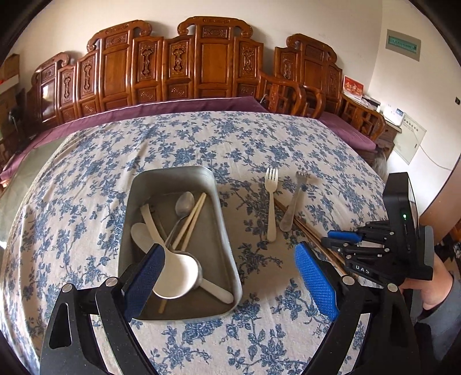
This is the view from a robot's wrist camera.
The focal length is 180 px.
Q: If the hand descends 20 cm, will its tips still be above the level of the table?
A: No
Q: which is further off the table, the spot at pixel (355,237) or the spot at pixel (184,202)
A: spot at pixel (355,237)
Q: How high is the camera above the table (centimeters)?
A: 21.9
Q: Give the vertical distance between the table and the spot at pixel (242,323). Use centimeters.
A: 0.0
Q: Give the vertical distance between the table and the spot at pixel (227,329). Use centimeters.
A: 0.0
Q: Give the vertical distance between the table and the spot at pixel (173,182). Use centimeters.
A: 2.6
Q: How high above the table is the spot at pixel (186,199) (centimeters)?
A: 1.6
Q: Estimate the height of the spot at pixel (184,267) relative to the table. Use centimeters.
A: 3.8
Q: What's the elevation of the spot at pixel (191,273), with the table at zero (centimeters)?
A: 4.1
